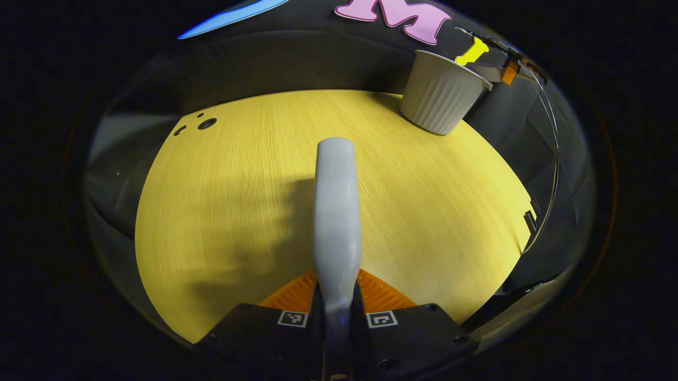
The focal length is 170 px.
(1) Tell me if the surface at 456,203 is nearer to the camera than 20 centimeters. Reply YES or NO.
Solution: NO
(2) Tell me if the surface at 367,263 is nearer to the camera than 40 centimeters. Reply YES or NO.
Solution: YES
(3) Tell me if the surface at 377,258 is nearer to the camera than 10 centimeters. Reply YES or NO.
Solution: NO
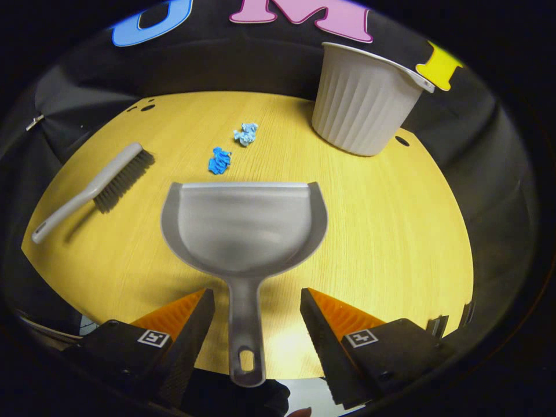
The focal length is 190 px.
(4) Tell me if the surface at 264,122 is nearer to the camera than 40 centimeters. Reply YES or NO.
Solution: YES
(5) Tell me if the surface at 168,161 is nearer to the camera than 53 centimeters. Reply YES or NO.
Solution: YES
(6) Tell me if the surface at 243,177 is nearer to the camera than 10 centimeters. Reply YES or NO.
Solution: NO
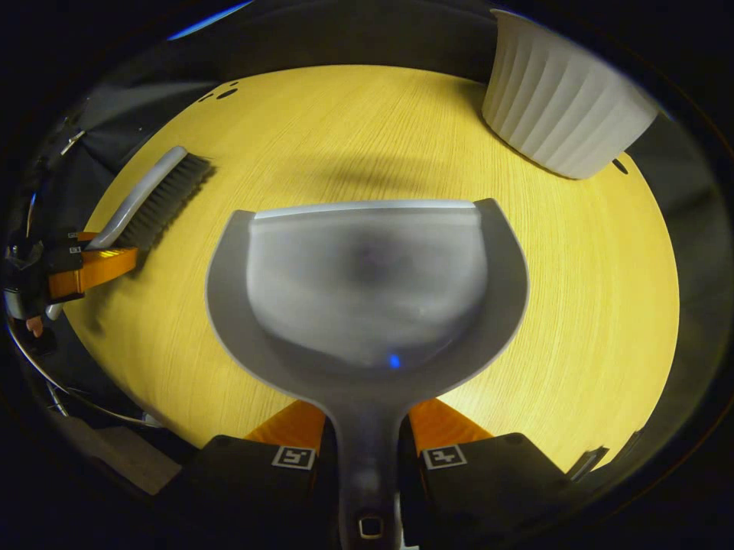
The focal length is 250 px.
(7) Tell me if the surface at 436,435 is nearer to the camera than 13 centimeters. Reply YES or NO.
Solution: YES
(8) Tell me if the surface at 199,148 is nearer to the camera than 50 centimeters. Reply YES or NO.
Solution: YES
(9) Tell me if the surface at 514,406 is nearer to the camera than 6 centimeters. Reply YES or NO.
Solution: NO
